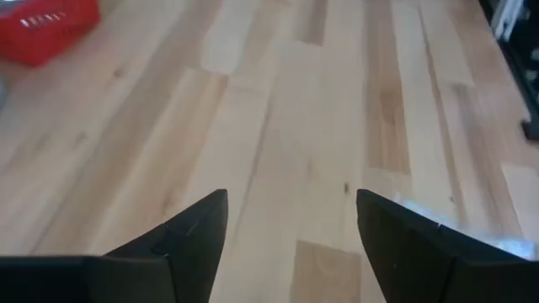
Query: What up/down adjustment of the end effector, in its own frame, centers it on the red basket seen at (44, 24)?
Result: up: 8.1 cm
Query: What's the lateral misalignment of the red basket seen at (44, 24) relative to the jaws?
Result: left: 20.7 cm
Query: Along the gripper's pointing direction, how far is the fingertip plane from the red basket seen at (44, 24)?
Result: 16.0 cm
